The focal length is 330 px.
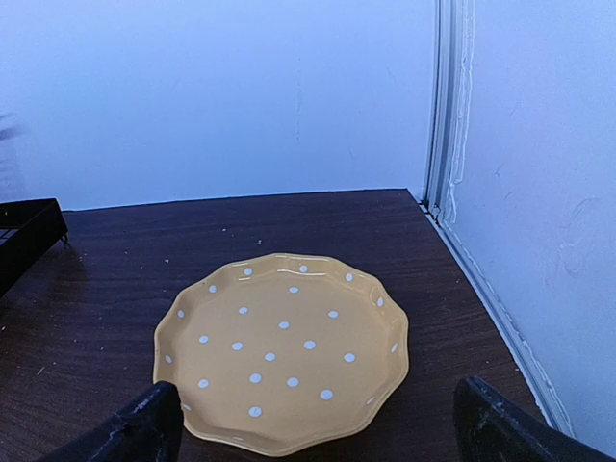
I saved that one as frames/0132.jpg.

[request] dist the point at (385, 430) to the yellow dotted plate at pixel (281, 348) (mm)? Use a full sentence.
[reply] Taking depth into account, the point at (385, 430) and the yellow dotted plate at pixel (281, 348) are 98 mm apart.
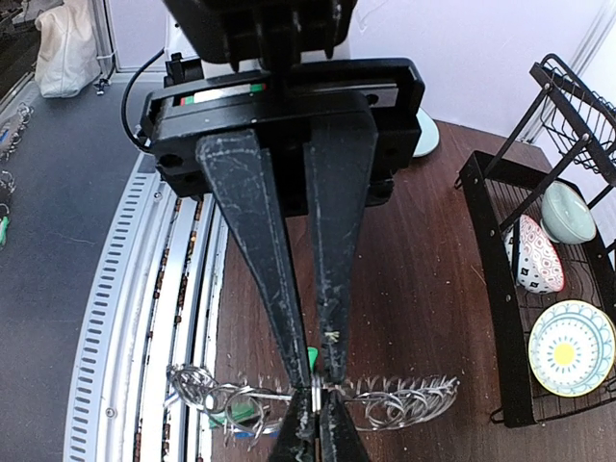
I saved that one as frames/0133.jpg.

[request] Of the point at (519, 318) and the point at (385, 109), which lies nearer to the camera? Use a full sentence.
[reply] In the depth comparison of the point at (519, 318) and the point at (385, 109), the closer one is the point at (385, 109).
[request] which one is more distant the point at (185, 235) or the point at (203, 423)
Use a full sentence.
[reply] In this photo, of the point at (185, 235) and the point at (203, 423), the more distant one is the point at (185, 235).
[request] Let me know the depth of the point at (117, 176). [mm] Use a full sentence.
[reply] The point at (117, 176) appears at a camera distance of 407 mm.
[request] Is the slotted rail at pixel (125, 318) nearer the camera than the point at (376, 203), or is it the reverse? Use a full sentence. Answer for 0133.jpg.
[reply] The nearer to the camera, of the slotted rail at pixel (125, 318) and the point at (376, 203), is the point at (376, 203).
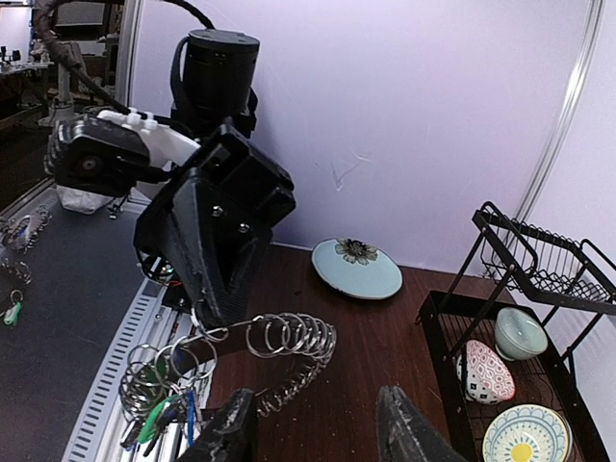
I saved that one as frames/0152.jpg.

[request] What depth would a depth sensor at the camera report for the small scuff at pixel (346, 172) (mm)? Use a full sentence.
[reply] The small scuff at pixel (346, 172) is at a depth of 715 mm.
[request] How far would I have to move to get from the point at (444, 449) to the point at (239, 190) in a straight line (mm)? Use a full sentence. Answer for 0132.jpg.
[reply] Taking depth into account, the point at (444, 449) and the point at (239, 190) are 434 mm apart.
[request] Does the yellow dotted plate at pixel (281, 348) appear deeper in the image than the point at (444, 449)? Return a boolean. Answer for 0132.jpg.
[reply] true
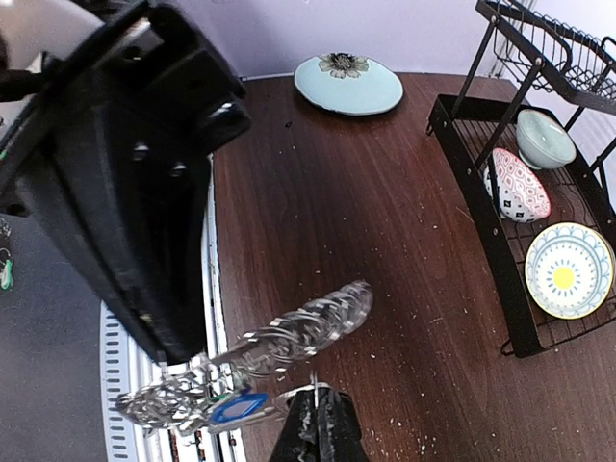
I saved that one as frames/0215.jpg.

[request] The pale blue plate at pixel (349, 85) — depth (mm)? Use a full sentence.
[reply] The range from the camera to the pale blue plate at pixel (349, 85) is 559 mm.
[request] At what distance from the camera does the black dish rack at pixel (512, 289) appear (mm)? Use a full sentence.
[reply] Relative to the camera, the black dish rack at pixel (512, 289) sits at a depth of 329 mm.
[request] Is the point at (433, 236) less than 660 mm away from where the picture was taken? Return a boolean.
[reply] true
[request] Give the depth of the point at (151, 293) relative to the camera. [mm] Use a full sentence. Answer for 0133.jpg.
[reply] In camera coordinates, the point at (151, 293) has a depth of 330 mm.
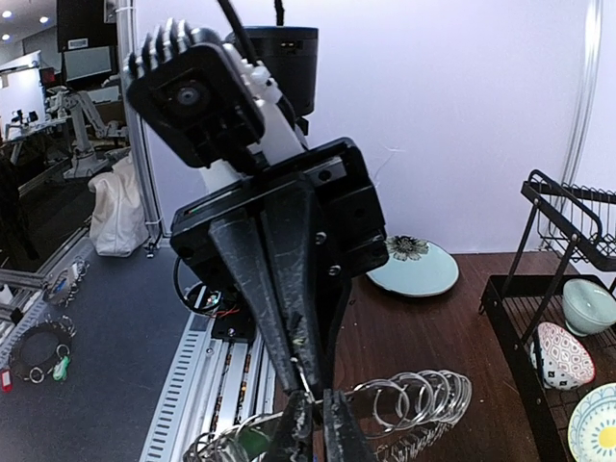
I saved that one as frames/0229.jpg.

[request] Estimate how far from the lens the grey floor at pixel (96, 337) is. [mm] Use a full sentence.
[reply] The grey floor at pixel (96, 337) lies at roughly 450 mm from the camera.
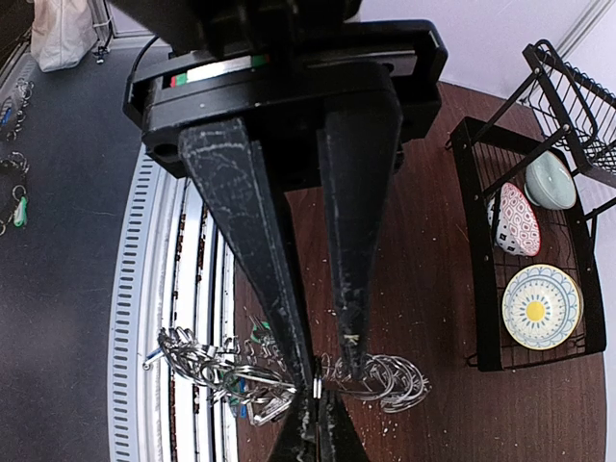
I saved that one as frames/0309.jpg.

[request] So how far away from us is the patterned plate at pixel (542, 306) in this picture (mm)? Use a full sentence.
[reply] The distance from the camera to the patterned plate at pixel (542, 306) is 405 mm.
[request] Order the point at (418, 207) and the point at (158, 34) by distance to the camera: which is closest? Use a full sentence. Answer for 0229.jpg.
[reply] Of the point at (418, 207) and the point at (158, 34), nearest the camera position is the point at (158, 34).
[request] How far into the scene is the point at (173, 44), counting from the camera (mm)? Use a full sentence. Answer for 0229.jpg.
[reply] The z-distance from the camera to the point at (173, 44) is 82 mm.
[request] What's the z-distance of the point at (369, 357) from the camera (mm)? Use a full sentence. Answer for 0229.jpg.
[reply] The camera is separated from the point at (369, 357) by 452 mm.
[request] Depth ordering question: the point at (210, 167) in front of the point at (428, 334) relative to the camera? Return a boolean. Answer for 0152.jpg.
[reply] true
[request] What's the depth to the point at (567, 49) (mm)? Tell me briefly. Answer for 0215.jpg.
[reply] The point at (567, 49) is at a depth of 205 mm.
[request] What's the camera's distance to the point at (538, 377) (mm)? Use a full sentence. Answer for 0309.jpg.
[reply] In camera coordinates, the point at (538, 377) has a depth of 410 mm.
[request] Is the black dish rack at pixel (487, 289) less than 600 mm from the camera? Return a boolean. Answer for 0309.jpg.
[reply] true
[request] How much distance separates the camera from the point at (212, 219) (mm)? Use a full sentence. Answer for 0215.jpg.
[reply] From the look of it, the point at (212, 219) is 411 mm from the camera.
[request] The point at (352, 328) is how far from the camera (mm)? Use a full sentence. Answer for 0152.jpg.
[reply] From the look of it, the point at (352, 328) is 545 mm from the camera.
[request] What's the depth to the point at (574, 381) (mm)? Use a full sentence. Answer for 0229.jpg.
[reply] Seen from the camera, the point at (574, 381) lies at a depth of 291 mm.
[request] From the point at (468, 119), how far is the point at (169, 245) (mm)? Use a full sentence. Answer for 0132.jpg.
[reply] The Euclidean distance from the point at (468, 119) to the point at (169, 245) measures 429 mm.
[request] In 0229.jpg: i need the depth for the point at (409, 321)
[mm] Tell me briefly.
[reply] The point at (409, 321) is at a depth of 513 mm.
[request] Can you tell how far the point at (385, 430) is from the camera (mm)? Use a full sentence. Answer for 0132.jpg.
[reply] The camera sees the point at (385, 430) at a depth of 184 mm.
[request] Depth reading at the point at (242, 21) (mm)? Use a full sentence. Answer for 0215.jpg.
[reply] Looking through the camera, the point at (242, 21) is about 520 mm away.
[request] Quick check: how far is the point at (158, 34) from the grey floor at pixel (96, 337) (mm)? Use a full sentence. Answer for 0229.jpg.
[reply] The direct distance between the point at (158, 34) and the grey floor at pixel (96, 337) works out to 543 mm.
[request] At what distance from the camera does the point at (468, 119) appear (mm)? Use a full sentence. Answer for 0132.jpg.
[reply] Measured from the camera, the point at (468, 119) is 400 mm away.
